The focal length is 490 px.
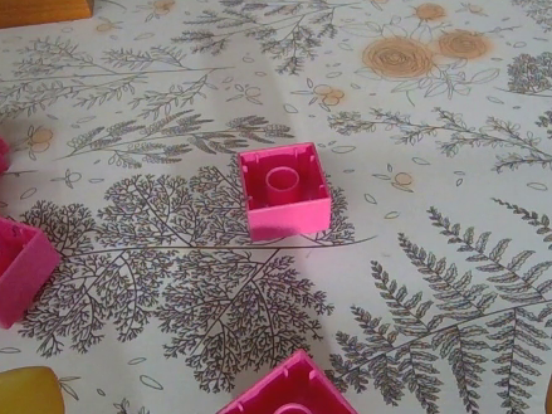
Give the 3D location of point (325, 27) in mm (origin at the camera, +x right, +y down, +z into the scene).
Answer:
(30, -110, 298)

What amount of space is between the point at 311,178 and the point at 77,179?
0.355ft

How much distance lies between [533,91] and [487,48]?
42 mm

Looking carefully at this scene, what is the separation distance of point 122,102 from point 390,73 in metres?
0.144

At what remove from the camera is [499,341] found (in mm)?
168

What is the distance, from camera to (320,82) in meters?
0.264

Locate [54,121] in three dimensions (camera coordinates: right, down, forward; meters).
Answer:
(-0.112, -0.043, 0.252)

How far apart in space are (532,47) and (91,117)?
9.83 inches

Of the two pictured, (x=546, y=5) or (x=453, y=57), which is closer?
(x=453, y=57)

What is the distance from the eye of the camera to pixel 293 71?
27.1 cm

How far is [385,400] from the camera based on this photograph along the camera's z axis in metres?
0.158

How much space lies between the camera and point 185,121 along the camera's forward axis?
24.8cm

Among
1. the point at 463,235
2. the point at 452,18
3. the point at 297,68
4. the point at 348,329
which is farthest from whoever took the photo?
the point at 452,18

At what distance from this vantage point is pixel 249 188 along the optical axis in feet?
0.670

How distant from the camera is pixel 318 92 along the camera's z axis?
25.8cm

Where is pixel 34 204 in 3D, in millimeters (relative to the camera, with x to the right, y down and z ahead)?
(-105, -1, 218)

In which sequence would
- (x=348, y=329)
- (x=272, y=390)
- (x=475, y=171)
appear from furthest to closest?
1. (x=475, y=171)
2. (x=348, y=329)
3. (x=272, y=390)

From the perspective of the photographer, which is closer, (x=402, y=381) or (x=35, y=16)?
(x=402, y=381)

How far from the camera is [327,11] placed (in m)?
0.308

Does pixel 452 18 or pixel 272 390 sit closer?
pixel 272 390

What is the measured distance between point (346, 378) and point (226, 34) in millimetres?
216

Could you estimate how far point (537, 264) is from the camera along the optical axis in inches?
7.35

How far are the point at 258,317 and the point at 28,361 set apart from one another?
0.080 meters
